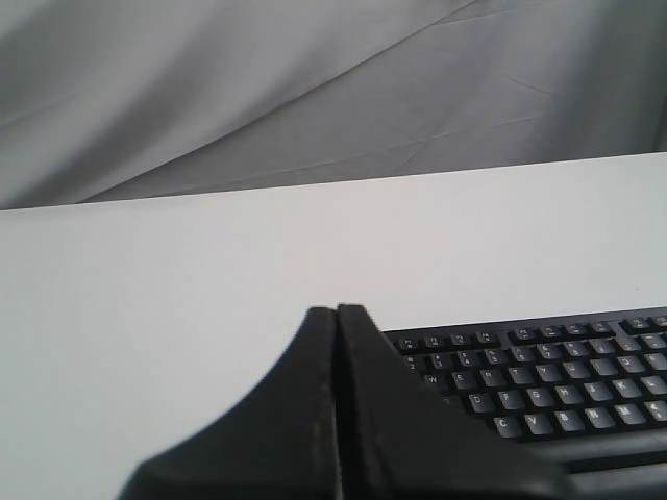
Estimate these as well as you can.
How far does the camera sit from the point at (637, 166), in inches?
25.1 in

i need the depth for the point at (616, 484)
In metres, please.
0.286 m

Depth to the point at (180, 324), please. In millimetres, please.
431 mm

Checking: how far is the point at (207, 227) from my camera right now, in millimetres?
562 mm

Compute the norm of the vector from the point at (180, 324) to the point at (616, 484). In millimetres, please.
324 mm

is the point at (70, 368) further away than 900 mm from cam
no

